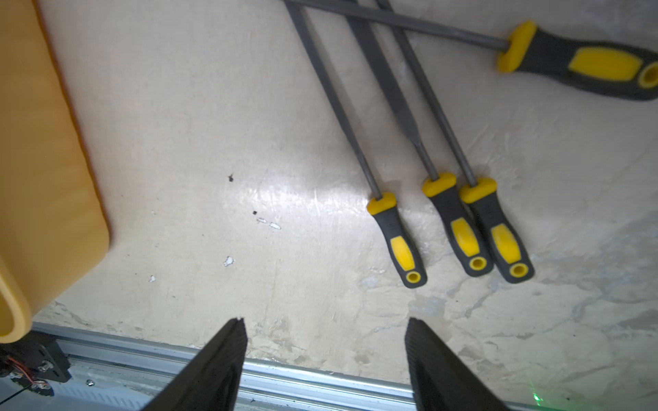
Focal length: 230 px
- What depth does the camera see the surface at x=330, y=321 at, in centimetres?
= 18.6
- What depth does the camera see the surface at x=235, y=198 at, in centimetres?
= 15.4
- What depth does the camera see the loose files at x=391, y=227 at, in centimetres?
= 13.2
